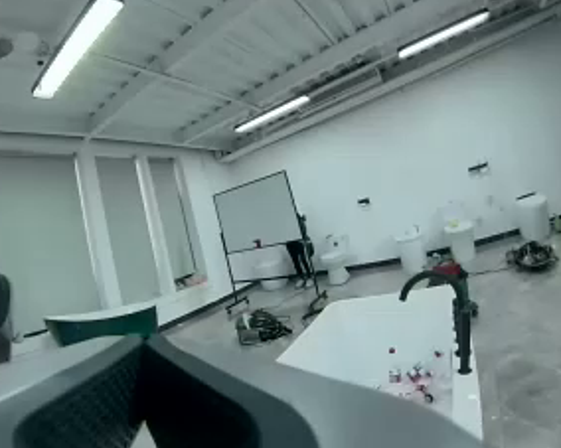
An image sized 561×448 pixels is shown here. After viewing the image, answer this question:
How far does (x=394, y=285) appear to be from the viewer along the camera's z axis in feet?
14.070

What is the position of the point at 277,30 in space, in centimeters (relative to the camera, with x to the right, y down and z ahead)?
(10.2, -201.9, 291.4)

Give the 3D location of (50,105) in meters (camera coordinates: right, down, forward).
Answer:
(-2.477, -1.344, 2.488)

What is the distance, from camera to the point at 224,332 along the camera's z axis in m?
3.752

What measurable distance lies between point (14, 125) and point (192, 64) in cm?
217.8

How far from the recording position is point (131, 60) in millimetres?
2432

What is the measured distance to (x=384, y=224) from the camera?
537.7 centimetres

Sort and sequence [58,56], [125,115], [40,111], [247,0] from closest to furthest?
[58,56] < [247,0] < [40,111] < [125,115]

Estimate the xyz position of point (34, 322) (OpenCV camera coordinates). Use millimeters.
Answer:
(-2644, 1252, 2564)

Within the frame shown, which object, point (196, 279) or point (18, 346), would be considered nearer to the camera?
point (18, 346)

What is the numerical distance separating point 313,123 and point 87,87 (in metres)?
3.767

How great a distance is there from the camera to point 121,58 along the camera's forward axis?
2331 mm

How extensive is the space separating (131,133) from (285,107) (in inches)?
90.96

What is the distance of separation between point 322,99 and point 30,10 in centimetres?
422.9

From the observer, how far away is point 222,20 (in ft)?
7.205

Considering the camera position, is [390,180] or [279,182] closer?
[279,182]

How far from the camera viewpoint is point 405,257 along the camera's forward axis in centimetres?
452.0

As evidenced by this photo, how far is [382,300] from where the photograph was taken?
195.1 cm

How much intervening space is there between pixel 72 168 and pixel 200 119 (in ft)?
7.365

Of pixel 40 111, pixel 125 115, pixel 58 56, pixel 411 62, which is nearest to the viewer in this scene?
pixel 58 56

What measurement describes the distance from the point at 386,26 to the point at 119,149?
3991 millimetres

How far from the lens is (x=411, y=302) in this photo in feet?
6.057

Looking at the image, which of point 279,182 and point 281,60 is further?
point 279,182
